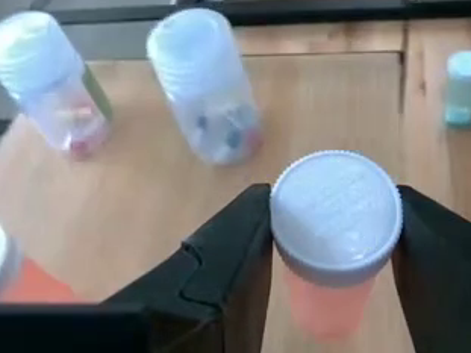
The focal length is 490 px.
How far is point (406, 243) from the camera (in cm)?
9.2
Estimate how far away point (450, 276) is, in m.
0.074
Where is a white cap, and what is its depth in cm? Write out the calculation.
Pixel: (336, 202)
Edges: (336, 152), (336, 285)
Span in pixels = 285 - 152 = 133 px
Actual span ≈ 2.7 cm
Depth = focal length · actual span / span in pixels = 490 · 2.7 / 133 = 9.9 cm
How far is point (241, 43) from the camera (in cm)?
49.6
